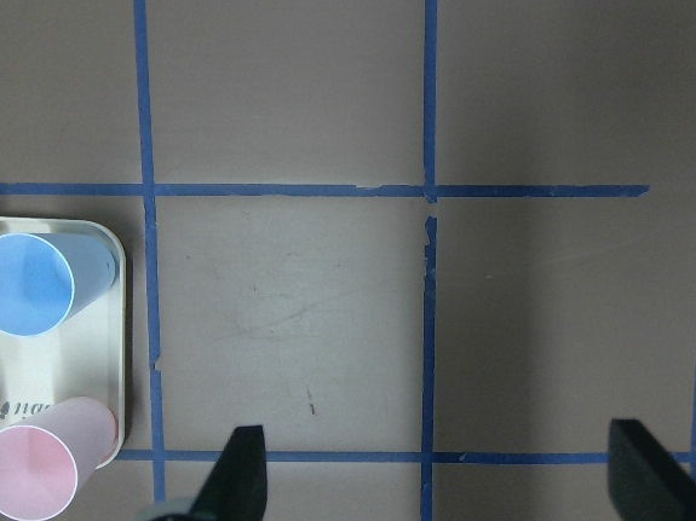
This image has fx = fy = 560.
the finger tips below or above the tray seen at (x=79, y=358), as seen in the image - Below.
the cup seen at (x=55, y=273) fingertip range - 42 cm.
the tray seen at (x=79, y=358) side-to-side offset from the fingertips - Left by 29 cm.
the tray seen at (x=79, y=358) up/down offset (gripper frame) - Down by 9 cm.
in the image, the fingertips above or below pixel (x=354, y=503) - Above.
